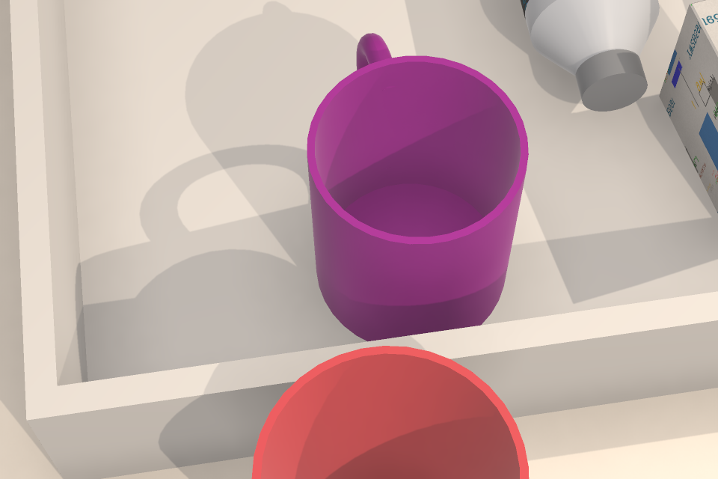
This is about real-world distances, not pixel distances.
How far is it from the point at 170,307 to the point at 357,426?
128mm

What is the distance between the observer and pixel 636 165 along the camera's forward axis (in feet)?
2.08

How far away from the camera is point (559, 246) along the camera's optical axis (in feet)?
2.01

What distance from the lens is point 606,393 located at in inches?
22.43

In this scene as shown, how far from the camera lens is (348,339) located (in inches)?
23.36

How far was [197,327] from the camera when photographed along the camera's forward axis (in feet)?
1.96

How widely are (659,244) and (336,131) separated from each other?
16.2cm

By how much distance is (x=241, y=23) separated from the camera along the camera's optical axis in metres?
0.67

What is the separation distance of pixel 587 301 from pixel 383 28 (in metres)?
0.17

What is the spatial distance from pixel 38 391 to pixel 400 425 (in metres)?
0.14

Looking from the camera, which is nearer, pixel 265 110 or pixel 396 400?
pixel 396 400

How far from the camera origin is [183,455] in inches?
21.98

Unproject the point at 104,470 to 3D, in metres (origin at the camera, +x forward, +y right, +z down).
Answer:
(0.560, -0.104, 0.095)

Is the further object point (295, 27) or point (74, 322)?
point (295, 27)

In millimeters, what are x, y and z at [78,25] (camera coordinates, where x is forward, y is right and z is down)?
(674, -139, -106)

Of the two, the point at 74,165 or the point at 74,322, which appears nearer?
the point at 74,322

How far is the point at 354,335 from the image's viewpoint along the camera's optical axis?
1.949ft

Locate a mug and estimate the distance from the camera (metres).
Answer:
[413,182], 0.624 metres
